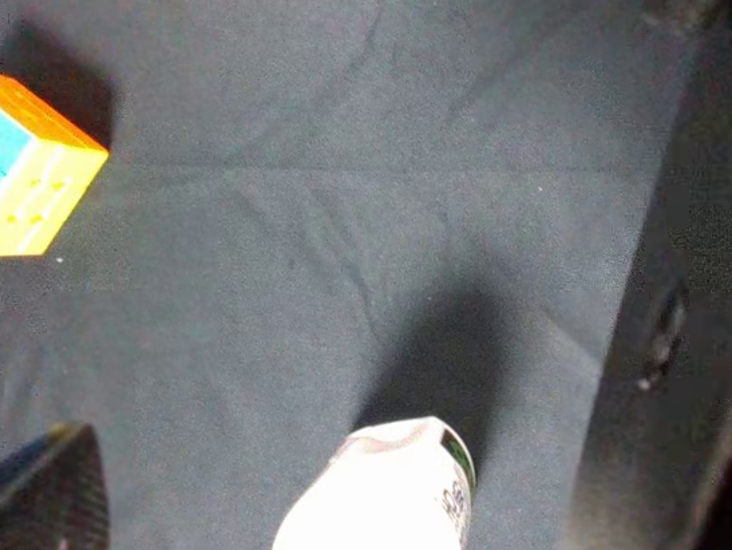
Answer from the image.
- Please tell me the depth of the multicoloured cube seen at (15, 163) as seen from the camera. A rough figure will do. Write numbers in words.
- thirty-one centimetres
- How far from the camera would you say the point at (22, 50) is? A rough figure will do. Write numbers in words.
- thirty-seven centimetres
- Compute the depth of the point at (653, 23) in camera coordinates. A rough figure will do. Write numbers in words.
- thirty-two centimetres
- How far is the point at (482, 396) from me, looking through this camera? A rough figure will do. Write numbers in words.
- thirty-four centimetres
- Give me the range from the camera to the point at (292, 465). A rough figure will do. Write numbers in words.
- thirty-five centimetres
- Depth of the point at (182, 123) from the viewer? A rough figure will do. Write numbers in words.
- thirty-five centimetres
